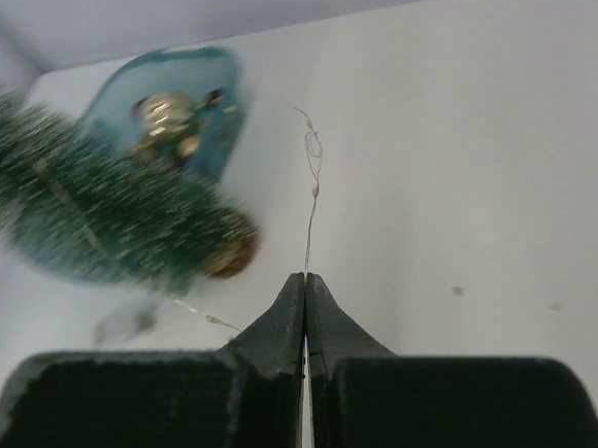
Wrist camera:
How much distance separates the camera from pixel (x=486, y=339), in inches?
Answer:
14.4 in.
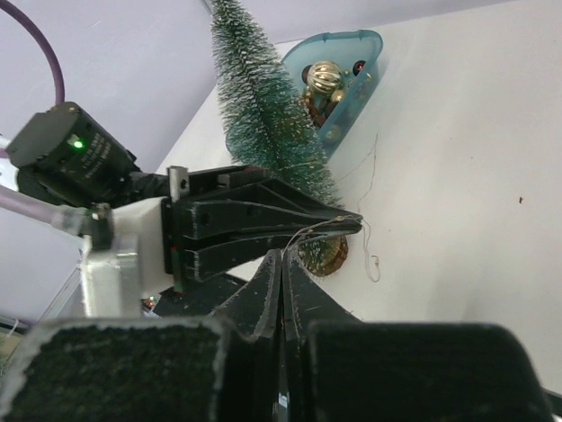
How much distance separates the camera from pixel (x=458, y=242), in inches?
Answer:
19.3 in.
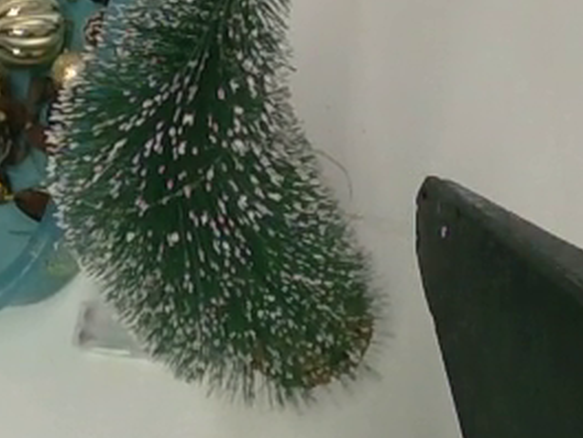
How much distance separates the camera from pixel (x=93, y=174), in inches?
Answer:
10.2 in.
